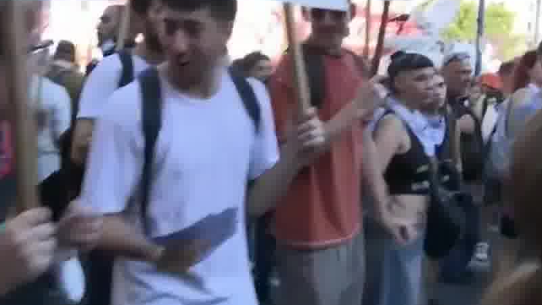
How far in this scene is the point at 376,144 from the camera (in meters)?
2.35

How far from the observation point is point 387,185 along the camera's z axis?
238 cm

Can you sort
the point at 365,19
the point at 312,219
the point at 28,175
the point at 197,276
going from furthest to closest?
1. the point at 365,19
2. the point at 312,219
3. the point at 197,276
4. the point at 28,175

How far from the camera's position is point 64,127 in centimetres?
171

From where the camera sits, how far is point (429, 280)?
222 centimetres

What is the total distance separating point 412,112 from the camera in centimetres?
251

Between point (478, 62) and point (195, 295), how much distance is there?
1.09 metres

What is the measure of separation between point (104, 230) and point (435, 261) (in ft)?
5.07

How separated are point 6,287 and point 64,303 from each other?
317 millimetres

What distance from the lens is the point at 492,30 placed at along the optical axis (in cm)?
182

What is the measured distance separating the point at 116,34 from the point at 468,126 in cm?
137

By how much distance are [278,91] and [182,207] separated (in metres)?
0.44

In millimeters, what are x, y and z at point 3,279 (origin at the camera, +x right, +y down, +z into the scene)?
(-366, 174, 1155)

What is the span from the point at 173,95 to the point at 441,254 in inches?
55.8

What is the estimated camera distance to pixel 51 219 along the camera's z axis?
129cm

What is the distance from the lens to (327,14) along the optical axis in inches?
77.5

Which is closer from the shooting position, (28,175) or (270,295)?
(28,175)

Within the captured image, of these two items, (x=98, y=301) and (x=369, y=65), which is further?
(x=369, y=65)

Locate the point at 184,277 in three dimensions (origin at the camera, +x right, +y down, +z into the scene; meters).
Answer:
(-0.16, 0.23, 1.51)

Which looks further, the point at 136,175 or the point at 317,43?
the point at 317,43

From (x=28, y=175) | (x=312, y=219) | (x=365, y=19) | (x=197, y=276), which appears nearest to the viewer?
(x=28, y=175)

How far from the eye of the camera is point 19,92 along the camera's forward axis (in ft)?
3.92

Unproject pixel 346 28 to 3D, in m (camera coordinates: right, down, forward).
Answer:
(0.19, -0.31, 2.04)
